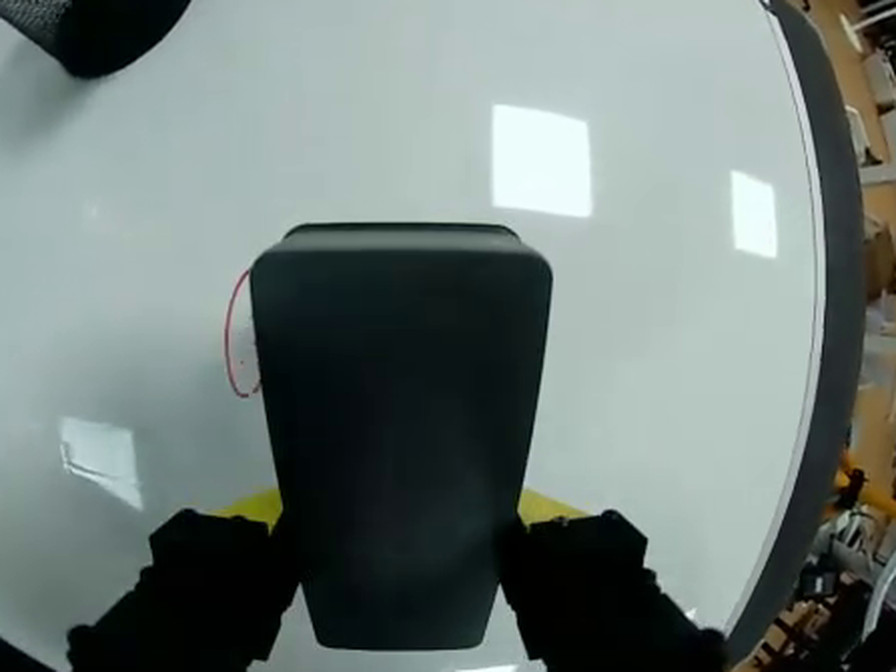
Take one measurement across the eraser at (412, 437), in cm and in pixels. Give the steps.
Real span ≈ 4.9 cm
Edge pixels: (269, 437), (530, 437)
Span in the image = 530 − 269 = 261 px
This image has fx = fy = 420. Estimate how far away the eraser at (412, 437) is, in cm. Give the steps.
Depth = focal length × real span ÷ span in the image = 420 × 4.9 ÷ 261 = 7.9 cm
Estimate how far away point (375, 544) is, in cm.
8.2
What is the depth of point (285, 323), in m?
0.067
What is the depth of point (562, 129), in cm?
15.3
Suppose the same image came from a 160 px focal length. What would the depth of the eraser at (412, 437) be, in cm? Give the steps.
Depth = focal length × real span ÷ span in the image = 160 × 4.9 ÷ 261 = 3.0 cm
